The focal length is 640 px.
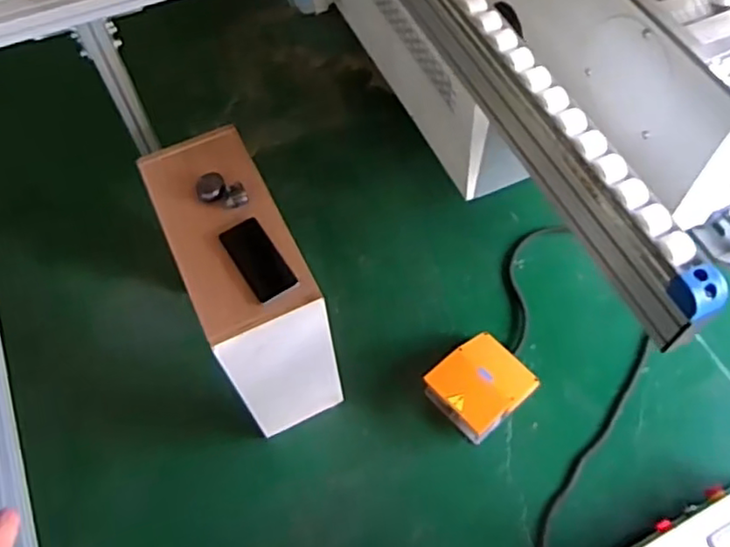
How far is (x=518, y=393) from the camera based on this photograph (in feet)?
4.623

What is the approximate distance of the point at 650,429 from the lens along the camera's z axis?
143.9 cm

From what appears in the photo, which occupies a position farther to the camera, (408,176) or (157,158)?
(408,176)

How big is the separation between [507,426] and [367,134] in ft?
2.712

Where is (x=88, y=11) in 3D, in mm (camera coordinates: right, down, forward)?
(-476, -452, 1100)

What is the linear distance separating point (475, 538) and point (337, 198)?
86.5 cm

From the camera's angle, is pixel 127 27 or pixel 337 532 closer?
pixel 337 532

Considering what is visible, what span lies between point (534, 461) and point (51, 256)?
1.202 meters

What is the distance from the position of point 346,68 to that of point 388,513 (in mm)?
1345

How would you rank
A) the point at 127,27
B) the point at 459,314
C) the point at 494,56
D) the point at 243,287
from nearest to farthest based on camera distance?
1. the point at 494,56
2. the point at 243,287
3. the point at 459,314
4. the point at 127,27

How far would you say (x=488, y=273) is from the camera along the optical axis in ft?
5.340

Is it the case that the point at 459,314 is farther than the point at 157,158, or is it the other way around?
the point at 459,314

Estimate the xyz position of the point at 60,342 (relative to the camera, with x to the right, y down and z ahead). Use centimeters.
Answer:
(-71.3, 16.1, 149.9)

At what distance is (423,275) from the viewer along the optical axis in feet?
5.229

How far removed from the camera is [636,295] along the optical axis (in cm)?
71.0

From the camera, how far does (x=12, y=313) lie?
1.418m

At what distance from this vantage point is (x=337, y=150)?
1.673 m

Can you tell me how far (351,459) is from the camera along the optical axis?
4.777 feet

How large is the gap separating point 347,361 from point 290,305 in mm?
510

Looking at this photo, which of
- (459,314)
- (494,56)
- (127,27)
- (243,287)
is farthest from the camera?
(127,27)

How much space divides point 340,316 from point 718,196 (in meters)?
0.868

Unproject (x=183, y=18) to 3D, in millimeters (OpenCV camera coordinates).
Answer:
(-539, -756, 1888)

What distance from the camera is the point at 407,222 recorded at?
1.625 metres
